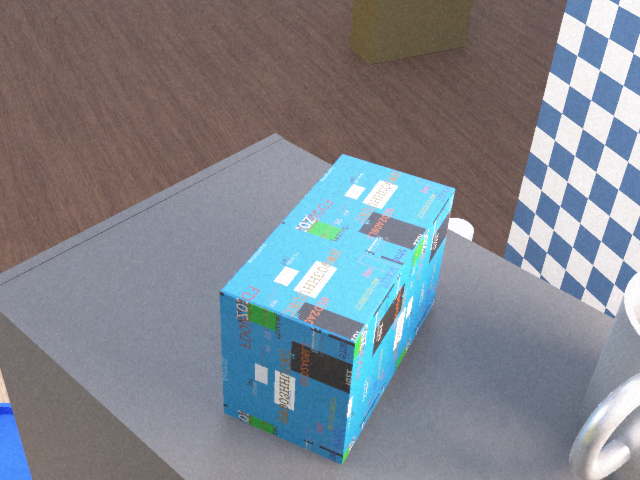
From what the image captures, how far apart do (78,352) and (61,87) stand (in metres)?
2.32

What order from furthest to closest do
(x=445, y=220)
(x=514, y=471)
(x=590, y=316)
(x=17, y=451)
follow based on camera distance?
(x=17, y=451)
(x=590, y=316)
(x=445, y=220)
(x=514, y=471)

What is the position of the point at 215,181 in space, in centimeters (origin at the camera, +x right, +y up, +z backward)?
(-6.6, 3.7, -52.0)

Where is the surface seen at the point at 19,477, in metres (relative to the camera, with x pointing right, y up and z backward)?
(-0.278, -0.220, -0.761)

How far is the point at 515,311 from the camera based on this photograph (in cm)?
44.0

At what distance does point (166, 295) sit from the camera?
43.6 centimetres

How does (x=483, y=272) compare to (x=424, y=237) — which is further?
(x=483, y=272)

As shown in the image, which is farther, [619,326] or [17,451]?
[17,451]

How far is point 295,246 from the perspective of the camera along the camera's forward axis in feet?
1.16

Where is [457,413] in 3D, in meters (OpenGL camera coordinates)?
(0.064, -0.081, -0.384)

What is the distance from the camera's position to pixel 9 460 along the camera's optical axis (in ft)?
2.54

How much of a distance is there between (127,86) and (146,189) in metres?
0.57

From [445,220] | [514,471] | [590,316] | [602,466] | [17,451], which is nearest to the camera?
[602,466]

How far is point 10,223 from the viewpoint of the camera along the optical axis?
202.2cm

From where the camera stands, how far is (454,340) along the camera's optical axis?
1.380 ft

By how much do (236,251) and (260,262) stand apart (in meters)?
0.13

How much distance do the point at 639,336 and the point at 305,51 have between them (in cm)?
261.1

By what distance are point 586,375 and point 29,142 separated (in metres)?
2.15

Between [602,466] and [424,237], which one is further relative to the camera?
[424,237]

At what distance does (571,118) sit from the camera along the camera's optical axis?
3.222 ft

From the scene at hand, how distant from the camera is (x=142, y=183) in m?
2.18

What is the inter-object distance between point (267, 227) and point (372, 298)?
16.8 cm

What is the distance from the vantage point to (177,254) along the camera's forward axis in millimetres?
463
